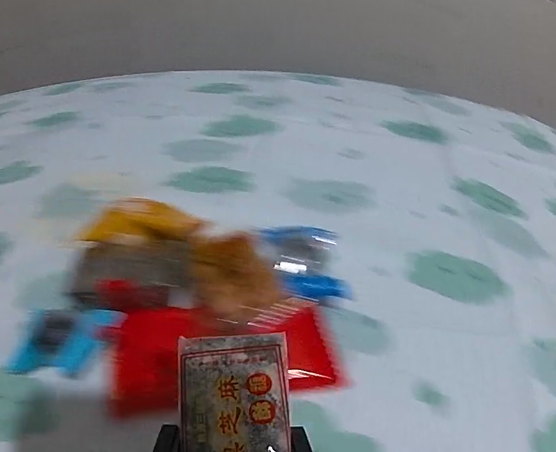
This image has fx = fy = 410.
the point at (20,104) distance to camera	0.505 metres.
which farther the grey sesame-cake packet near (235,424) or the point at (351,364)	The point at (351,364).
the point at (261,73) depth (from camera)	0.531 metres.
